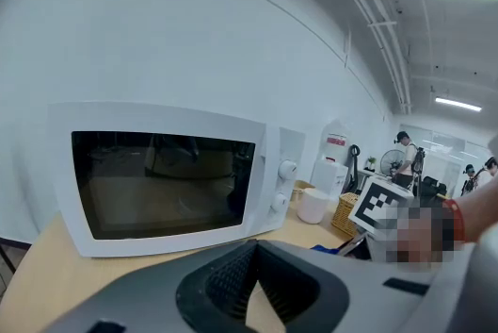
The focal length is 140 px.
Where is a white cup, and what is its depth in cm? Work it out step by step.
Position in the image: (313, 205)
Edges: (300, 202), (326, 210)
Size in the image = sqrt((326 - 300)^2 + (210 - 202)^2) = 27 px
Actual size: about 8.2 cm
Depth = focal length * actual size / size in the image = 140 * 8.2 / 27 = 42.5 cm
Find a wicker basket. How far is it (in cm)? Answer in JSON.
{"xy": [341, 220], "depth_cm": 39.9}
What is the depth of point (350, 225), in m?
0.372
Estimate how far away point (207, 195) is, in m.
0.224
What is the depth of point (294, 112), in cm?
115.4
